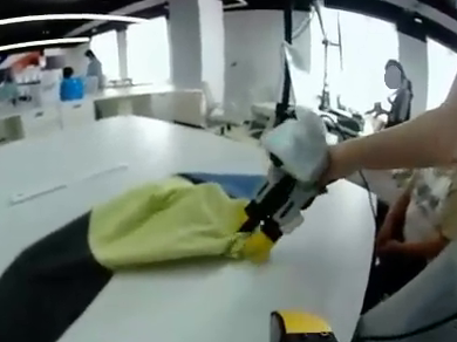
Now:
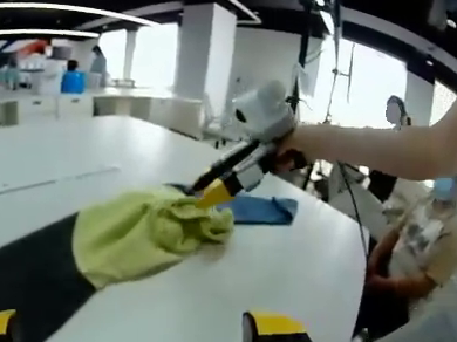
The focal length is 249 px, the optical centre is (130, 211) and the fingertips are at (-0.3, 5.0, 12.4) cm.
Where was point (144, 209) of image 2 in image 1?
[157, 200]
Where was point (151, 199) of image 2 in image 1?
[163, 190]
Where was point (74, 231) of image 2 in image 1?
[89, 228]
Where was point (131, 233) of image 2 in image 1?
[147, 224]
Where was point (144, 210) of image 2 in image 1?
[157, 201]
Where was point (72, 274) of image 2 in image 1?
[91, 268]
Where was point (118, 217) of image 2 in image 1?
[132, 210]
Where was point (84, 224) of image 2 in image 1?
[99, 220]
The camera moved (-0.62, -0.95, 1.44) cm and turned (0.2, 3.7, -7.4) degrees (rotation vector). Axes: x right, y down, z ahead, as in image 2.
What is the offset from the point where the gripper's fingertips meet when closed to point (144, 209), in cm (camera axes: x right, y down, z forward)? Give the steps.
Same point in image 1: (157, 200)
Lens distortion: small
With the camera's turn undone = (157, 200) rotated by (-0.2, -3.7, 7.4) degrees = (142, 203)
Parallax in y = 203 - 209 = -6 px, too small to triangulate
Depth by eye ≈ 36.4 cm
Right of the camera = (x - centre x) · depth / focal length = (144 - 130) · 36.4 / 249 = 2.0 cm
Down from the camera = (y - centre y) · depth / focal length = (209 - 211) · 36.4 / 249 = -0.3 cm
From the fingertips = (right, down, depth) - fingertips = (2.0, -0.3, 36.4) - (-0.3, 5.0, 12.4) = (2.3, -5.3, 24.0) cm
Between the fingers? no
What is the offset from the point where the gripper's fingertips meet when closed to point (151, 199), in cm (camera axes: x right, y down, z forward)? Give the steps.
Same point in image 1: (163, 190)
Lens distortion: small
With the camera's turn undone = (163, 190) rotated by (-0.2, -3.7, 7.4) degrees = (149, 194)
Parallax in y = 194 - 199 = -5 px, too small to triangulate
Depth by eye ≈ 37.9 cm
Right of the camera ≈ 3.3 cm
Down from the camera ≈ -1.7 cm
From the fingertips = (right, down, depth) - fingertips = (3.3, -1.7, 37.9) - (-0.3, 5.0, 12.4) = (3.6, -6.7, 25.5) cm
Between the fingers? no
